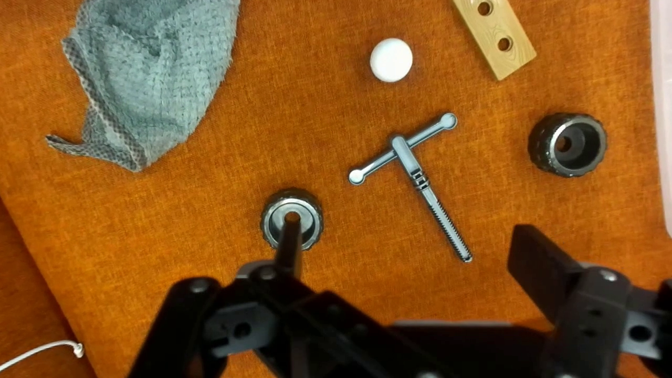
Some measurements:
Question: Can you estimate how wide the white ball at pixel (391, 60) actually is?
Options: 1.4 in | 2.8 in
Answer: 1.4 in

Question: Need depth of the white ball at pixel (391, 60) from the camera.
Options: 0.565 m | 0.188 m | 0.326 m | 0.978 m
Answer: 0.326 m

